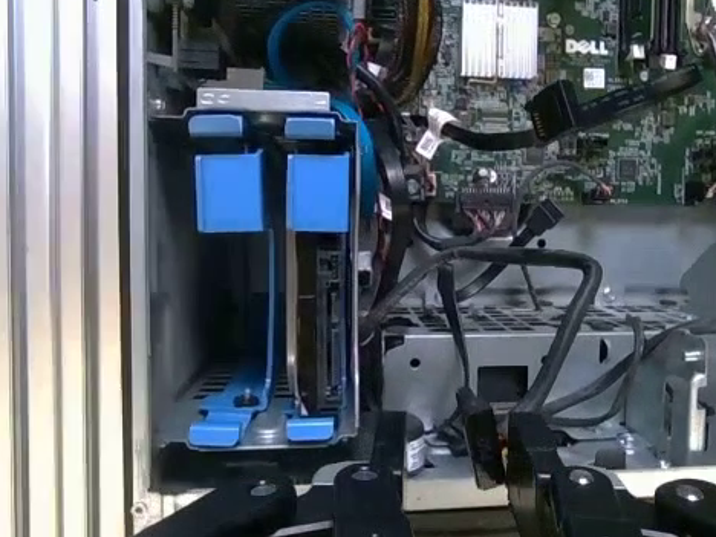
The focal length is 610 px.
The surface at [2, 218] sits 0.36 m from the camera.
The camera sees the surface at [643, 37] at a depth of 0.32 m.
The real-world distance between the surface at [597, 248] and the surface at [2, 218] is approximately 0.35 m.
